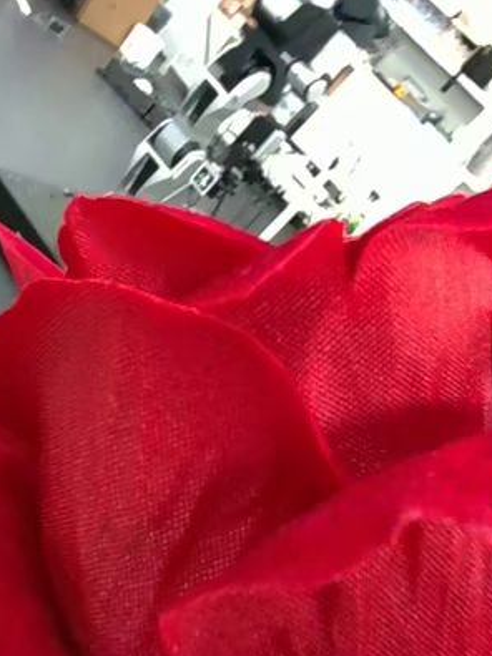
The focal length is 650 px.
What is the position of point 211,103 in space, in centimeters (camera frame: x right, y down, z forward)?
(-12.8, -86.2, 257.6)

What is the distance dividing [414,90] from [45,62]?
272.4 cm

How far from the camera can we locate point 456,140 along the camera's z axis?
16.543 feet

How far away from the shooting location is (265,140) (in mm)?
2842

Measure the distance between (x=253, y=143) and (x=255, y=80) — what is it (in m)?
0.454

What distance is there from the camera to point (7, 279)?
7.356 ft

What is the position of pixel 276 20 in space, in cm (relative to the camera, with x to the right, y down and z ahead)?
(10.7, -104.5, 227.8)

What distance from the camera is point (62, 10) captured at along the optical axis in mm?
5164

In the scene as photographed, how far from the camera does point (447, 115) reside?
16.559 feet

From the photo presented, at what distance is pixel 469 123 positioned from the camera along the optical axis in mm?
4987

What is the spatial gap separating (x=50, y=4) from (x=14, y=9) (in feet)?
2.681

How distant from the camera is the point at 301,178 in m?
3.571

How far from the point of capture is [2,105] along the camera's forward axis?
3.195 m

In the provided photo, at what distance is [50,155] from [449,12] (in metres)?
3.413

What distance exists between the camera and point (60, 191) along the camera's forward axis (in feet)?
8.415

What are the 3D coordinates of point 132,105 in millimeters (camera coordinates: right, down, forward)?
(-789, -1549, 4682)
